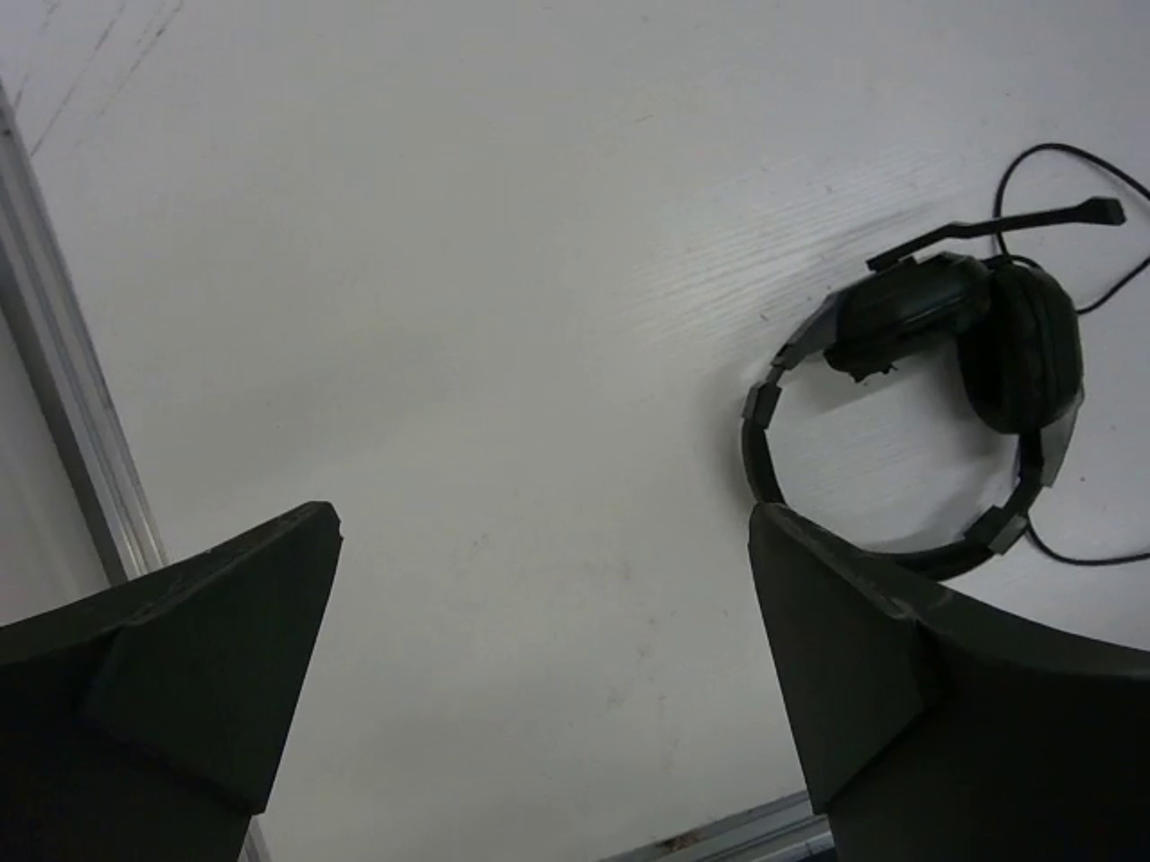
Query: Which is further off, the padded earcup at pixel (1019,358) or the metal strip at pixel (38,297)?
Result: The metal strip.
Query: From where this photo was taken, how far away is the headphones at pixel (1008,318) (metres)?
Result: That's 0.361 m.
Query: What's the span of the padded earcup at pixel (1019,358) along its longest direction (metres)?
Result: Around 0.089 m long.
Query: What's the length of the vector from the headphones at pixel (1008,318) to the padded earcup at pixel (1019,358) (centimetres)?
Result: I'd say 2.1 cm.
